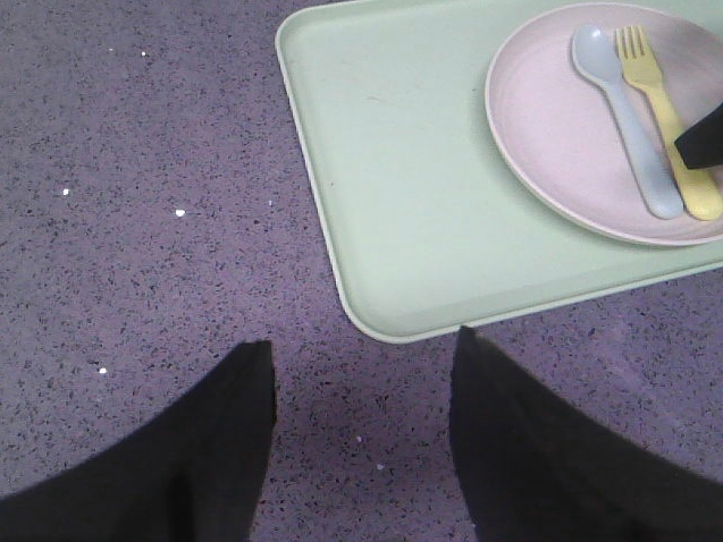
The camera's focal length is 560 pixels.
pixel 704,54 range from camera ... 15.6 inches
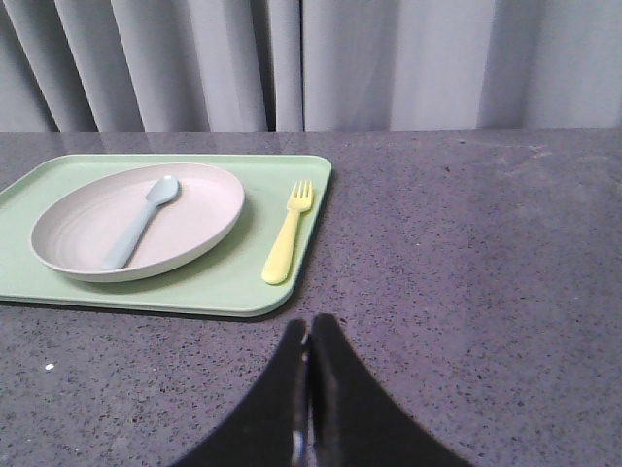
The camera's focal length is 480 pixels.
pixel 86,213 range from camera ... 19.6 inches
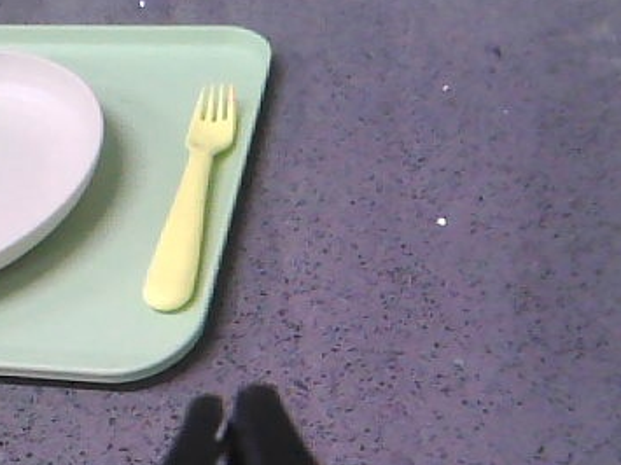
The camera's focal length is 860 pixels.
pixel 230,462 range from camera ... 3.6 inches
